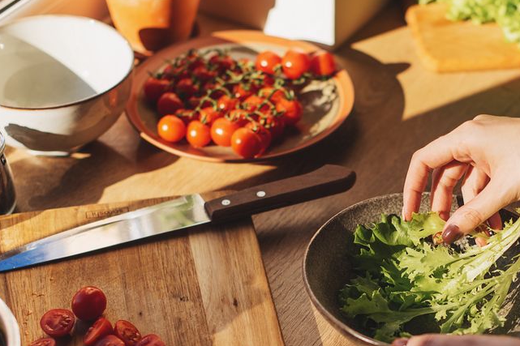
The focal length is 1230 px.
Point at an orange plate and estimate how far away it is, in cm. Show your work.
Position in the image: (245, 47)
Edges: (129, 95), (351, 101)
Size in the image = sqrt((351 - 129)^2 + (101 - 95)^2) = 222 px
Physical size ≈ 21.5 cm
Distance from the camera = focal length * physical size / size in the image = 1230 * 21.5 / 222 = 119.1 cm
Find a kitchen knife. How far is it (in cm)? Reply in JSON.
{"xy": [169, 219], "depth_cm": 102.9}
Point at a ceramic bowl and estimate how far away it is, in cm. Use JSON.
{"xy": [47, 79], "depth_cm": 114.4}
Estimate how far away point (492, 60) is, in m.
1.30
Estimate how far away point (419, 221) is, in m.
1.00
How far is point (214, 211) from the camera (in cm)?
102.8
